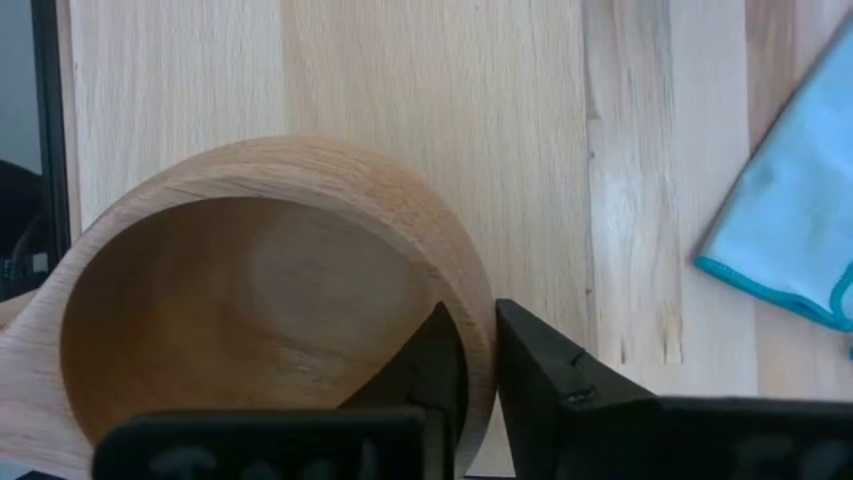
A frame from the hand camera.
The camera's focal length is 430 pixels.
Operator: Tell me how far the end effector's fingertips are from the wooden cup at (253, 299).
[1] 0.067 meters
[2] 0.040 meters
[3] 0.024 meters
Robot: 1
